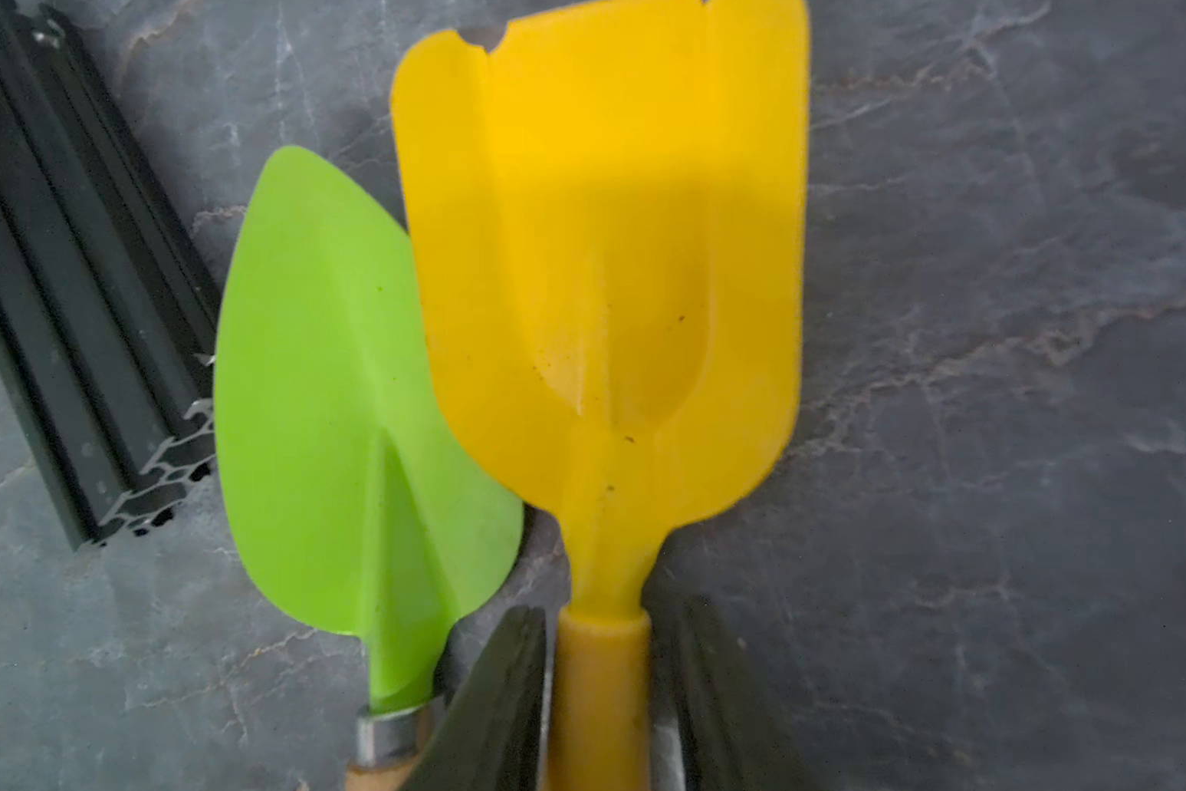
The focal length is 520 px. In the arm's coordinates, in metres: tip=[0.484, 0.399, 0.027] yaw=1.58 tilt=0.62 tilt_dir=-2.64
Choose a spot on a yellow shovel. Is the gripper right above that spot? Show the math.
Yellow shovel: at (601, 224)
Going straight down, the gripper lands at: (611, 646)
Offset right in the picture ≈ 0.000 m
Offset up in the picture ≈ 0.072 m
Picture right, in the arm's axes = (cos(yaw), sin(yaw)) = (cos(1.58), sin(1.58)) = (-0.009, 1.000)
Picture up, in the arm's axes = (-sin(yaw), cos(yaw)) = (-1.000, -0.009)
Move = offset right · picture right + offset up · picture up = 0.000 · (-0.009, 1.000) + 0.072 · (-1.000, -0.009) = (-0.072, -0.001) m
Target = tip + move = (0.484, 0.399) + (-0.072, -0.001) = (0.412, 0.398) m
Distance to move = √((-0.072)² + (-0.001)²) = 0.072 m
Lined up (within 0.02 m)? 0.072 ≥ 0.02, so no
